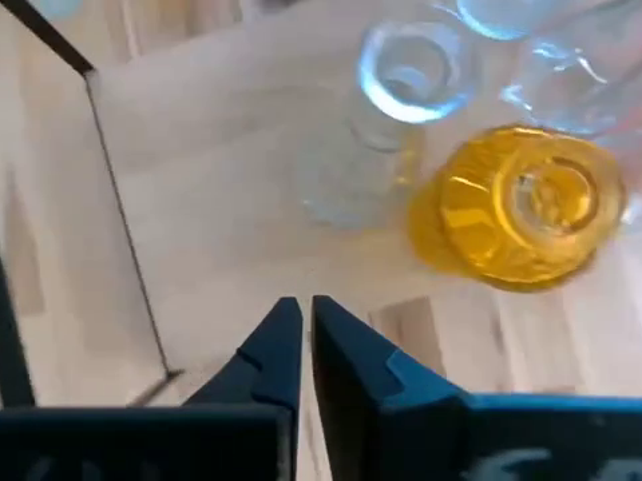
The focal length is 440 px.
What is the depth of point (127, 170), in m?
0.272
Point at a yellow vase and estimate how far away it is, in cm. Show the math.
Pixel: (516, 209)
Edges: (494, 285), (538, 129)
Size in pixels = sqrt((538 - 494)**2 + (285 - 129)**2) = 162 px
True size ~ 6.4 cm
Depth = focal length * true size / size in pixels = 440 * 6.4 / 162 = 17.4 cm
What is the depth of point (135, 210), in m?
0.270
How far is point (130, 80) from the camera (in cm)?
27.5
